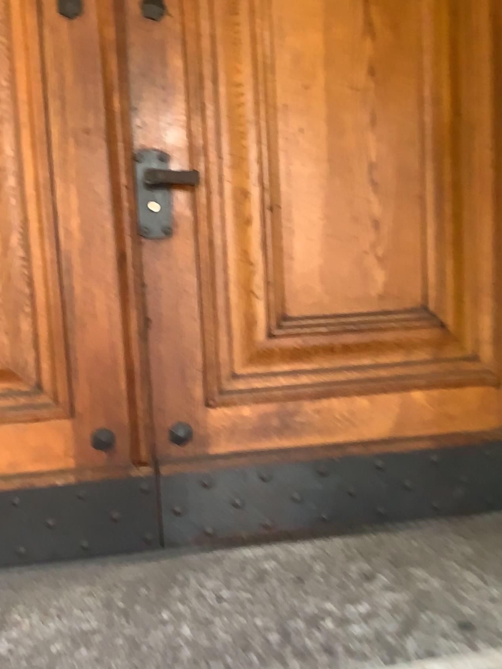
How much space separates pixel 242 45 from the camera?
1.62 meters

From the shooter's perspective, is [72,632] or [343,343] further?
[343,343]

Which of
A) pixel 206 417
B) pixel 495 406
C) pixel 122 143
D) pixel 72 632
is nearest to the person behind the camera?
pixel 72 632

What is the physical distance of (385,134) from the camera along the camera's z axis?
170 centimetres

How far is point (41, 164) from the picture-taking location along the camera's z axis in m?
1.59

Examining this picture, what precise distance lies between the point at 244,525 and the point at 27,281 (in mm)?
872

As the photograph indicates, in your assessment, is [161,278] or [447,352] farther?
[447,352]

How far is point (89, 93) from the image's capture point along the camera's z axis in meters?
1.60

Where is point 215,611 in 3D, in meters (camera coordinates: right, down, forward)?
(-0.08, 0.62, 1.41)

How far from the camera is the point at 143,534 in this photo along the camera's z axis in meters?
1.71

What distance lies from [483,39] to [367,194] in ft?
1.73

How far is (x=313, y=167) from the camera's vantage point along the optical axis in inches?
66.5

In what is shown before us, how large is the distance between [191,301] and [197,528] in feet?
2.02

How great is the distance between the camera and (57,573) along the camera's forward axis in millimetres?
1597

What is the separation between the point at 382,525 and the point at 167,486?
61 centimetres

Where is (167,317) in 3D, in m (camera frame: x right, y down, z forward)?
(-0.22, -0.05, 1.67)

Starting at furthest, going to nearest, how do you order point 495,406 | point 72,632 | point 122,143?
point 495,406, point 122,143, point 72,632

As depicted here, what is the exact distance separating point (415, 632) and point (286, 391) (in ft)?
2.23

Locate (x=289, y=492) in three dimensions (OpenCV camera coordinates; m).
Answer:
(0.11, 0.44, 1.76)

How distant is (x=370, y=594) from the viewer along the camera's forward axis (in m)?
1.45

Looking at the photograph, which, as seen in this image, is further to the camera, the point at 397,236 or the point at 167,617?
the point at 397,236

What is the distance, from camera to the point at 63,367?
165cm

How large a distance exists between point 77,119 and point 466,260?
1.11m
